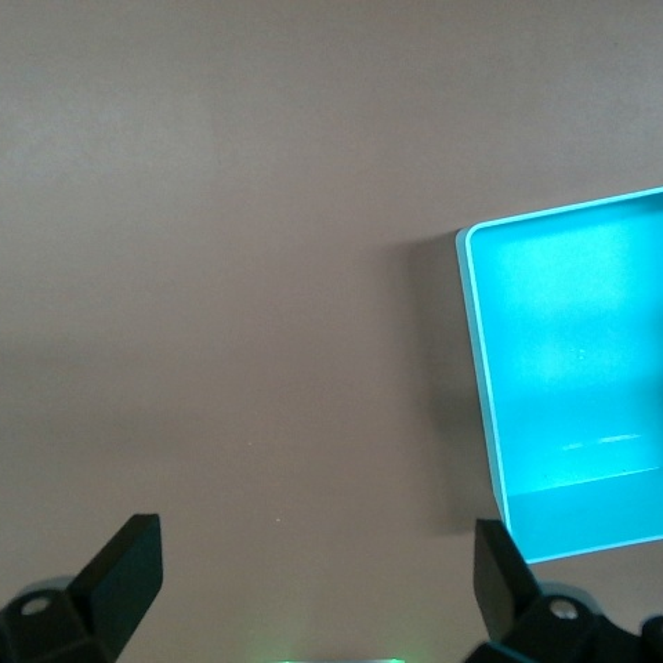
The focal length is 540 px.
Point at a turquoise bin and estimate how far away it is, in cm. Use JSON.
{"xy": [618, 310], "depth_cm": 54.7}
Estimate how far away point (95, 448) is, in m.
0.575
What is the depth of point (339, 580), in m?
0.619
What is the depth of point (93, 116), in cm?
49.5
